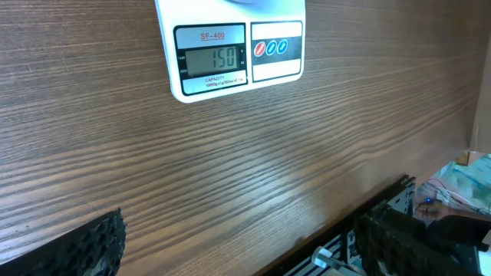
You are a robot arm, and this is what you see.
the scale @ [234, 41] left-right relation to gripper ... left
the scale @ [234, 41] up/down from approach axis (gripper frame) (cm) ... up 5.3
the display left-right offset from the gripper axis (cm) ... left 2.6
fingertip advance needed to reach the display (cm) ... 15.2
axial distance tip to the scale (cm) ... 16.4
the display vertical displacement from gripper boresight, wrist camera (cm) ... up 3.8
